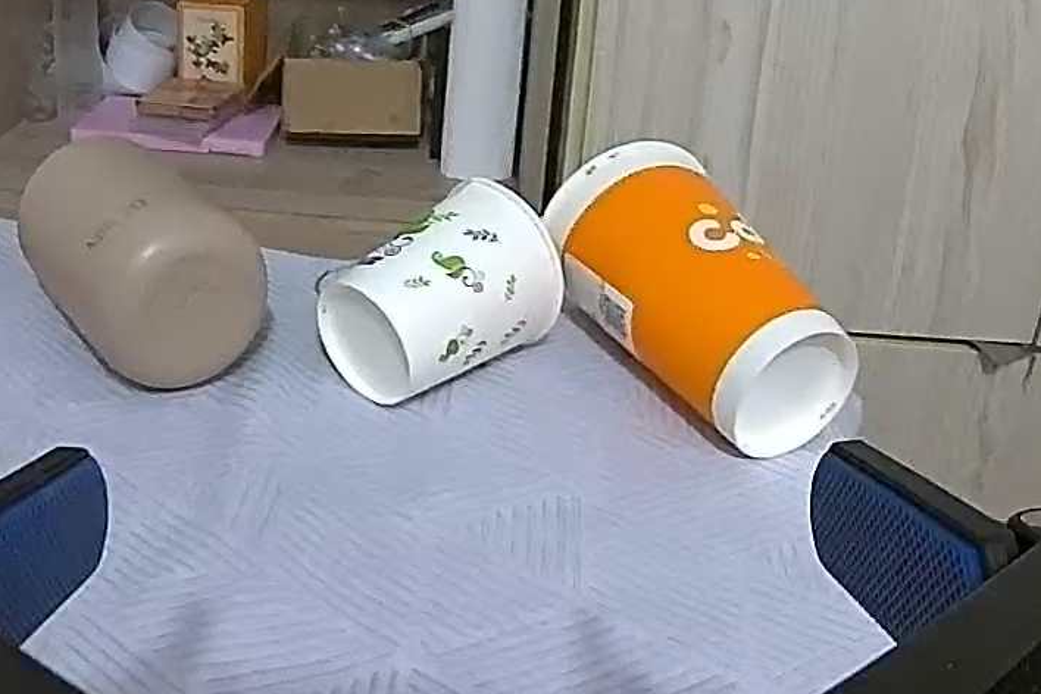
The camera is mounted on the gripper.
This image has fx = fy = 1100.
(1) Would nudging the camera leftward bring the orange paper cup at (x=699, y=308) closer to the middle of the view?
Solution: no
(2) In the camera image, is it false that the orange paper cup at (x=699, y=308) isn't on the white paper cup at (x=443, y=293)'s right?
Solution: yes
